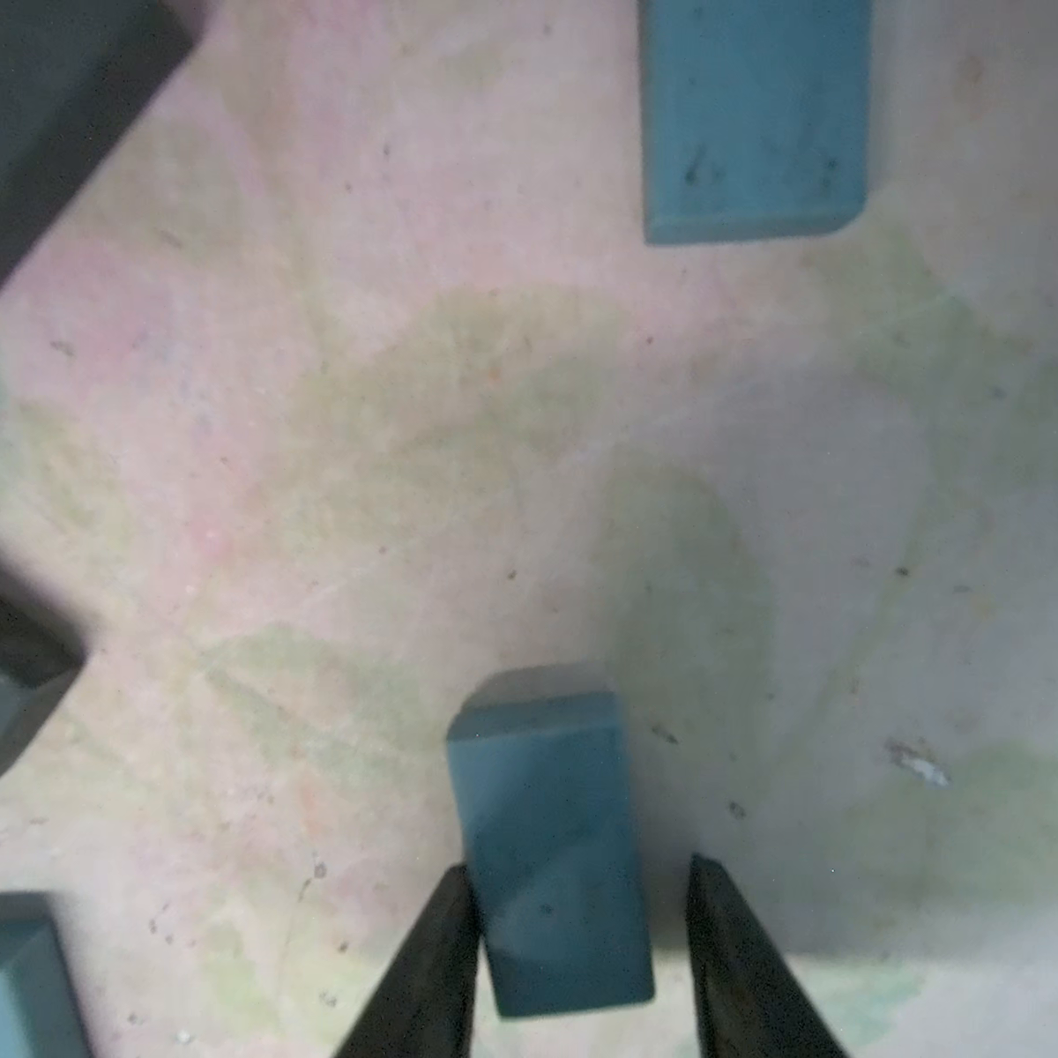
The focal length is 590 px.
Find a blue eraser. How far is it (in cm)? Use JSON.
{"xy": [756, 71], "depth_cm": 6.5}
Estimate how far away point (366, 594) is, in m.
0.088
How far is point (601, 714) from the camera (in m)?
0.081
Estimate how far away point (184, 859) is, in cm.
9.7
